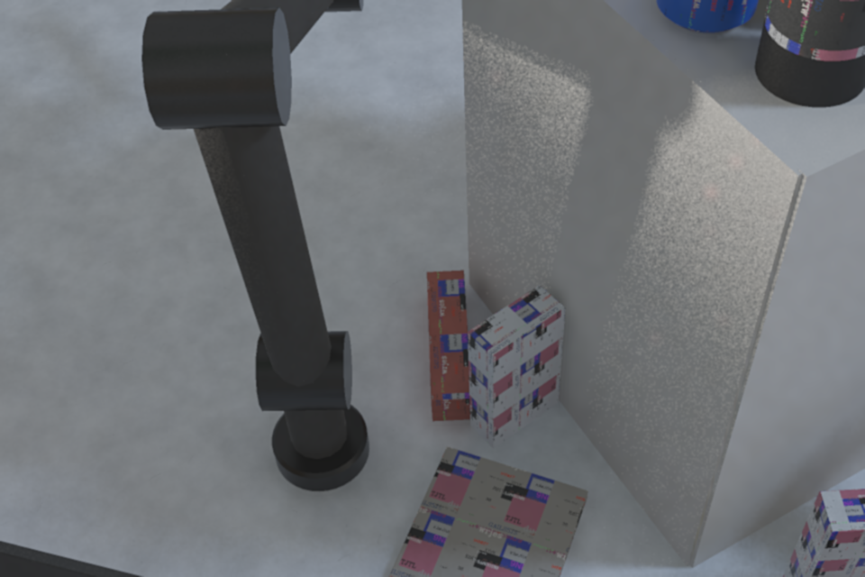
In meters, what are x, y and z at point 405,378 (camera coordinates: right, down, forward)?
(-0.031, 0.103, 1.324)

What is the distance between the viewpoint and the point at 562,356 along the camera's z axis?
4.038 ft

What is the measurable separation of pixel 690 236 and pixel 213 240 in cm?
75.9

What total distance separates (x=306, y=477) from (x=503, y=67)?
0.47m

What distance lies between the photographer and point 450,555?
3.828ft

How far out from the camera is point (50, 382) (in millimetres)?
1341

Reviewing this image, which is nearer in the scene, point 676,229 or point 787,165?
point 787,165

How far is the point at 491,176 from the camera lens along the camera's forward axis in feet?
3.95

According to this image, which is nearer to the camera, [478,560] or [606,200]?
[606,200]

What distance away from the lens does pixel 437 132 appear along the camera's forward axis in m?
1.59

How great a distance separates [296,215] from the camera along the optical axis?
0.92 meters

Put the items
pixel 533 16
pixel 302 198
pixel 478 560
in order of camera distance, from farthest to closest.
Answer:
pixel 302 198 > pixel 478 560 > pixel 533 16

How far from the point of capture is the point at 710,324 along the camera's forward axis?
0.92 meters

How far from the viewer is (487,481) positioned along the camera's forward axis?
122.0 cm

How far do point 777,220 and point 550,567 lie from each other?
51.1cm

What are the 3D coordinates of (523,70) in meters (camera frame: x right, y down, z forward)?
(0.081, -0.196, 1.033)

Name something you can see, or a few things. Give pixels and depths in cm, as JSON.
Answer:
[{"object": "box", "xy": [448, 345], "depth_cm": 129.9}]

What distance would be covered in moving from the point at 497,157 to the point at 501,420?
0.28 metres
